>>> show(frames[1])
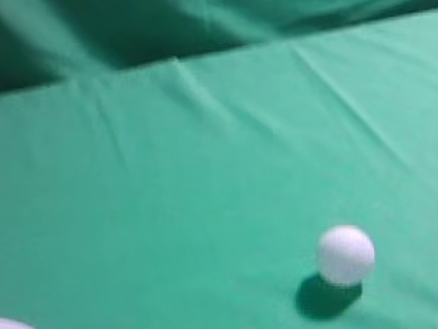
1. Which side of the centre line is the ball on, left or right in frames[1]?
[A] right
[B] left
[A] right
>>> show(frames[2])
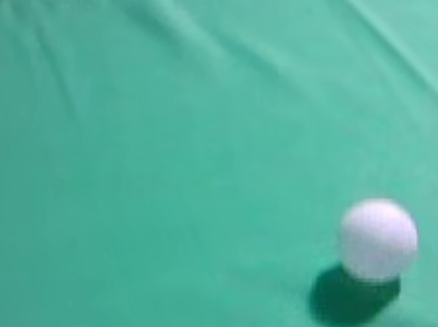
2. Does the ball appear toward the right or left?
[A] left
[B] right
[B] right
